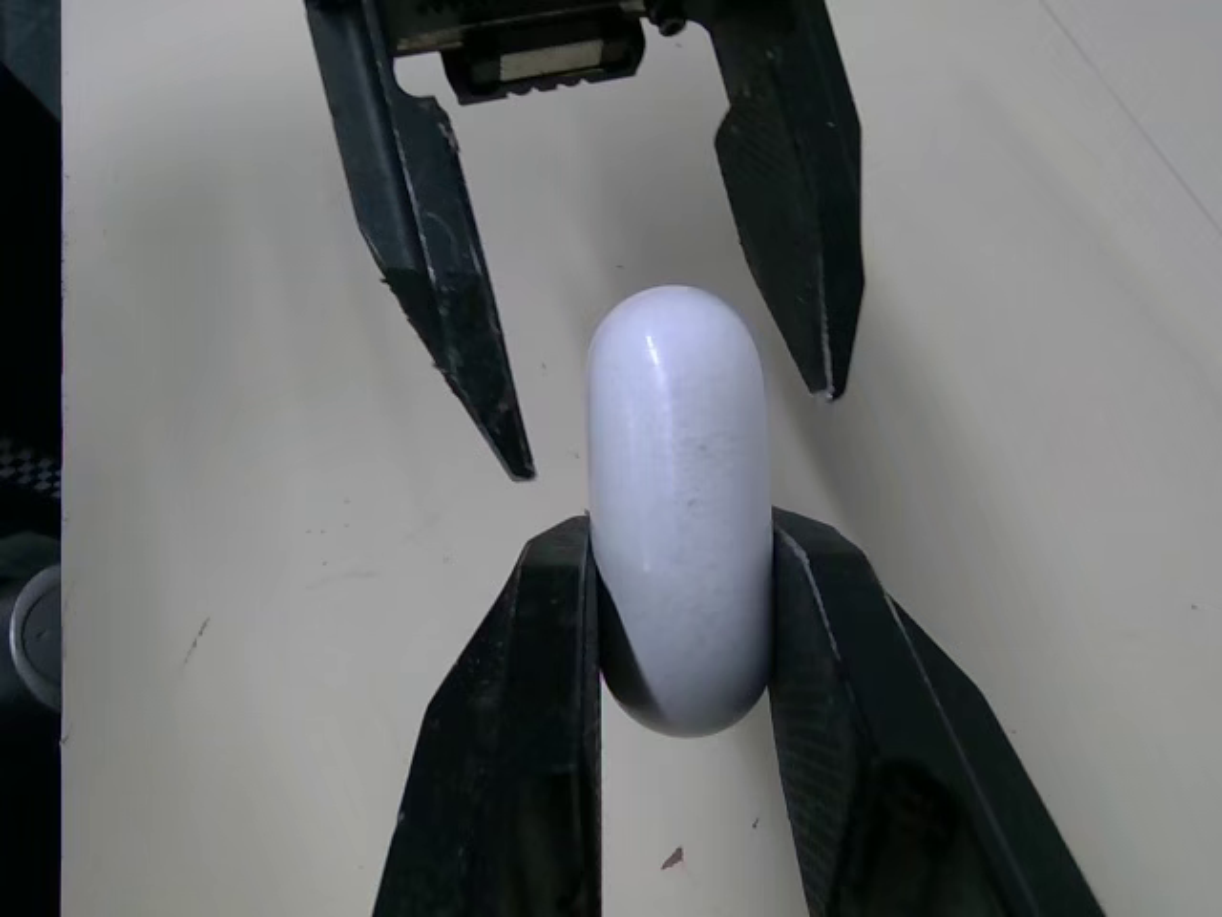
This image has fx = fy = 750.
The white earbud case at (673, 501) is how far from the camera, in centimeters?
7.6 centimeters from the camera.
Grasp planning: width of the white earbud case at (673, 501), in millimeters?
19 millimeters
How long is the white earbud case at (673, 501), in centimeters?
close to 4.9 centimeters
